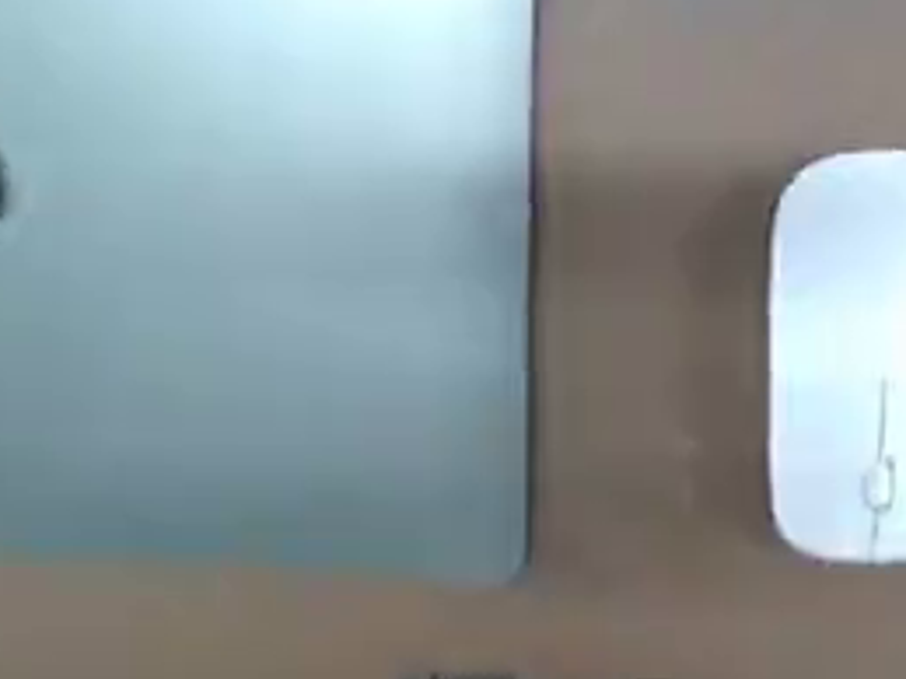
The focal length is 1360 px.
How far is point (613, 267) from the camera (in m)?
0.365
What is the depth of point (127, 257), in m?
0.363
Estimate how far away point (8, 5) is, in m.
0.348
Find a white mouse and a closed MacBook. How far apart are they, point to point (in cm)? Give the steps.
White mouse: pixel (883, 351), depth: about 35.4 cm
Closed MacBook: pixel (19, 159), depth: about 35.7 cm
Gap across the image: about 23.3 cm
Depth gap = 35.7 - 35.4 = 0.3 cm
Distance = sqrt(gap across the image^2 + depth gap^2) = sqrt(23.3^2 + 0.3^2) = 23.3 cm
